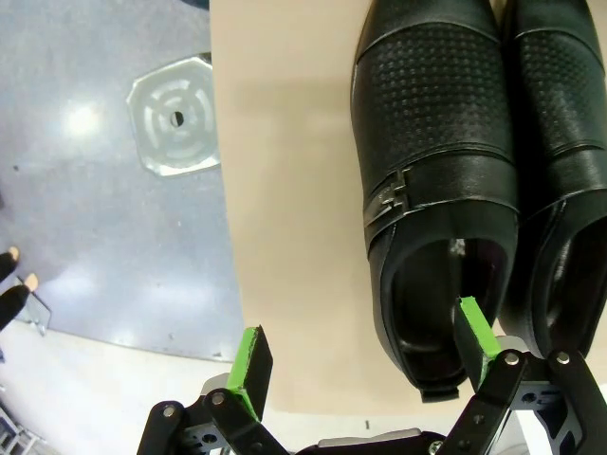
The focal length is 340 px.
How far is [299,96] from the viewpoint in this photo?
0.707 feet

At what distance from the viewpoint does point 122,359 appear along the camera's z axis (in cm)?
167.6

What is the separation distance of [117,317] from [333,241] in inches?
67.50

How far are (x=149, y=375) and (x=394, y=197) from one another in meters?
1.97

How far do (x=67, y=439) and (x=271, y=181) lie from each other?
3.84m

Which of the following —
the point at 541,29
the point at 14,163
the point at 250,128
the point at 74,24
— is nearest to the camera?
the point at 541,29

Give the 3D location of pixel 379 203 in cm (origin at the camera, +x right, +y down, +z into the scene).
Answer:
(3.7, -1.5, 16.8)

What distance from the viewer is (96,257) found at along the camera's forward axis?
143.4 centimetres

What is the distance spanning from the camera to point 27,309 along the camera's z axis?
171.1cm

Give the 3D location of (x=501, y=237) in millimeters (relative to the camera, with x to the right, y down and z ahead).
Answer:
(86, 2, 134)

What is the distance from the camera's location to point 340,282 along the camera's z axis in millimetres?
267

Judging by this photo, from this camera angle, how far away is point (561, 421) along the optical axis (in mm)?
70

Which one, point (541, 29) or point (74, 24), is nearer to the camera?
point (541, 29)

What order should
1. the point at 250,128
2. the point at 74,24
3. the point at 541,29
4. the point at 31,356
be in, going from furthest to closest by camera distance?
the point at 31,356
the point at 74,24
the point at 250,128
the point at 541,29

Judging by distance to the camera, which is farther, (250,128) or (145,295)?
(145,295)

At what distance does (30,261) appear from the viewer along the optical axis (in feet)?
5.05

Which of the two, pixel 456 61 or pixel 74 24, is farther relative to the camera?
pixel 74 24

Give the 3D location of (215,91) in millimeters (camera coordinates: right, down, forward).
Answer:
(-62, -98, 220)

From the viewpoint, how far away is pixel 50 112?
115.7cm

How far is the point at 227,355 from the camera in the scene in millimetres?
1553

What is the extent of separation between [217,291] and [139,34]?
1069 millimetres

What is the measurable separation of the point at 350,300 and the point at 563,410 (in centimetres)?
20.6

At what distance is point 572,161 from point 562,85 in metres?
0.04
